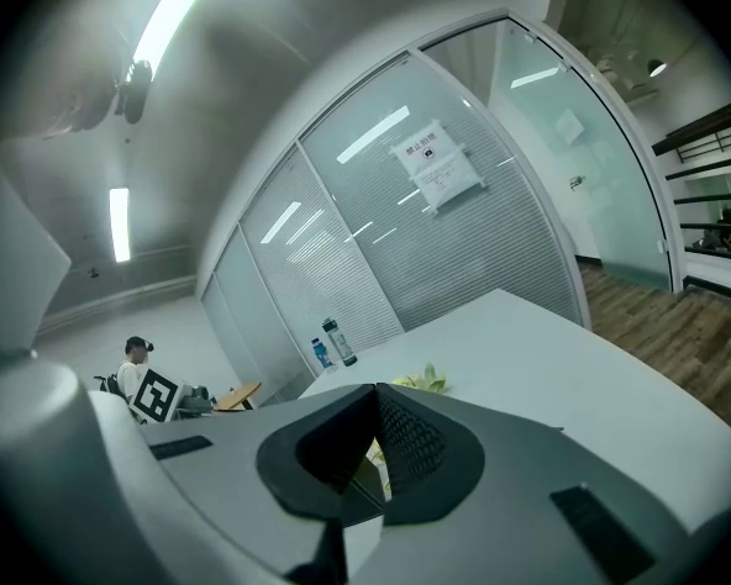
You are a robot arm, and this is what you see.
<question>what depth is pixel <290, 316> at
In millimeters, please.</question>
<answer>1743 mm</answer>
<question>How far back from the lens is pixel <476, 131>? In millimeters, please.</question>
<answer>749 mm</answer>
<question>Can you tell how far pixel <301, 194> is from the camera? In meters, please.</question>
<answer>1.368 m</answer>
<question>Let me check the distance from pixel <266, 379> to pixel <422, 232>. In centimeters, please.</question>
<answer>272.6 cm</answer>
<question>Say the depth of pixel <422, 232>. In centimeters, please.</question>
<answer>103.9 cm</answer>
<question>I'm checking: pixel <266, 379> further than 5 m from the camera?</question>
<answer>no</answer>
